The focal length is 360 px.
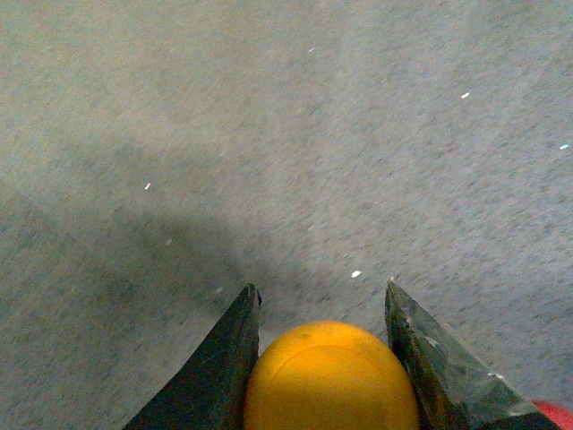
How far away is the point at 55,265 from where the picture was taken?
10.20 inches

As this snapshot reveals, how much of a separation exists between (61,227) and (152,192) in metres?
0.074

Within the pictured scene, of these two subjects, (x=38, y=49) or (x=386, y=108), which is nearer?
(x=386, y=108)

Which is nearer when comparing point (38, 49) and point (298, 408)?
point (298, 408)

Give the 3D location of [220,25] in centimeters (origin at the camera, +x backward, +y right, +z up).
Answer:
(-41.2, -7.6, 22.6)

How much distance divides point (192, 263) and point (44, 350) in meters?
0.106

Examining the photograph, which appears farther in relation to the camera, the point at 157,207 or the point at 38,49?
the point at 38,49

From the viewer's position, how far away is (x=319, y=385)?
2.74 inches

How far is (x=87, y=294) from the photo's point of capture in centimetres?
24.7

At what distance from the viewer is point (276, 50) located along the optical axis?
1.259ft

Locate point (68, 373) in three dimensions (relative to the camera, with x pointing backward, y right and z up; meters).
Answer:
(-0.219, -0.135, -0.095)

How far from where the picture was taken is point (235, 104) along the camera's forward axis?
0.342 metres

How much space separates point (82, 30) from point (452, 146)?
0.431m

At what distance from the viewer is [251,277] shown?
24.9cm

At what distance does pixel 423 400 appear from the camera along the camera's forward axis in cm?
7.1

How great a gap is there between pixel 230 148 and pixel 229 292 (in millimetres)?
133

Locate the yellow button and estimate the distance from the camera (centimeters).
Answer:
(330, 377), 7.0 centimeters

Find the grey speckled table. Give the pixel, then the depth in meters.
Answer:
[269,134], 0.320 meters

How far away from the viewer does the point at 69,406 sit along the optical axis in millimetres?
209
